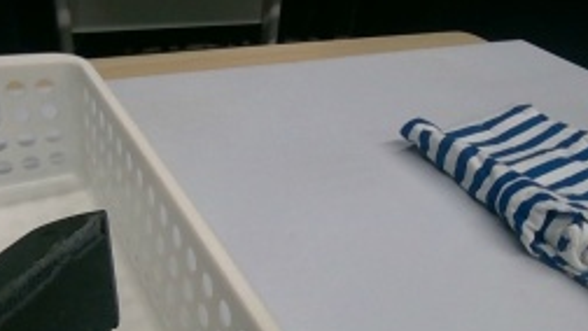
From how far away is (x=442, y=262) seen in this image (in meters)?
0.302

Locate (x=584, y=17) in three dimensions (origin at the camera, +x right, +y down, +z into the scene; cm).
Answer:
(63.9, -32.5, 109.8)

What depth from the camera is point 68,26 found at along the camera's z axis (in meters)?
1.625

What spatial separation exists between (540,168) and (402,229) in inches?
5.39

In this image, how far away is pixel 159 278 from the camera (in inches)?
8.69

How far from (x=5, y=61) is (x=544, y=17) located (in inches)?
49.46

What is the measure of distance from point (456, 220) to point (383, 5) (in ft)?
5.424

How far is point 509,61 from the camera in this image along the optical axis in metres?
0.641

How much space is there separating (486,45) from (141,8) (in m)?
1.373

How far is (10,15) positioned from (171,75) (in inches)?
43.02

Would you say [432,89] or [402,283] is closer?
[402,283]

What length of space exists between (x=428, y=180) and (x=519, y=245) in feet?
0.272

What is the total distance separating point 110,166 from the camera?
263mm

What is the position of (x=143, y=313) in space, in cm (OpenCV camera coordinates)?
(-7.1, 7.0, 23.9)

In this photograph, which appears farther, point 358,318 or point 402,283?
point 402,283

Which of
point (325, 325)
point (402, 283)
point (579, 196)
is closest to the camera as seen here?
point (325, 325)

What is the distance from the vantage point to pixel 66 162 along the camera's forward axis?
1.000 feet

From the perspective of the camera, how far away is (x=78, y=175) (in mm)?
308

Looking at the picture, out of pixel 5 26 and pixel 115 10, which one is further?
pixel 115 10

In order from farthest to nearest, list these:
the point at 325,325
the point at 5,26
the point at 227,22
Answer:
the point at 227,22, the point at 5,26, the point at 325,325

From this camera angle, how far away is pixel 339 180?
1.193 feet

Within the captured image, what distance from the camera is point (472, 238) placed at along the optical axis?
0.325 metres

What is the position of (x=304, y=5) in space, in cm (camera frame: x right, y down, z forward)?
(4.7, -66.1, 214.6)
